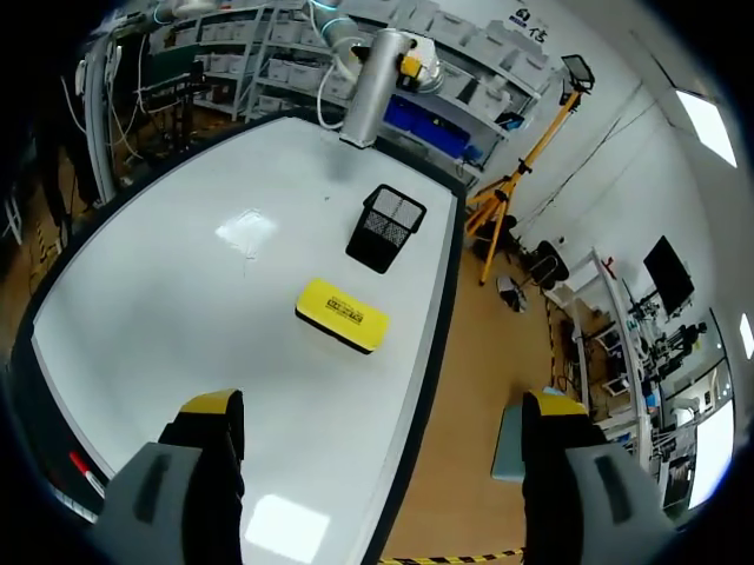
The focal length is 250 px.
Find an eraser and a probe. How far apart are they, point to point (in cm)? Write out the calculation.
Eraser: pixel (342, 316), depth ~ 28.5 cm
Probe: pixel (366, 94), depth ~ 25.8 cm
Offset across the image ~ 29.2 cm
Depth offset = 28.5 - 25.8 = 2.7 cm
Total distance = sqrt(offset across the image**2 + depth offset**2) = sqrt(29.2**2 + 2.7**2) = 29.3 cm
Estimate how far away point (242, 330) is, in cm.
25.1
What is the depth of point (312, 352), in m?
0.273
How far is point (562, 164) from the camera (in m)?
1.707
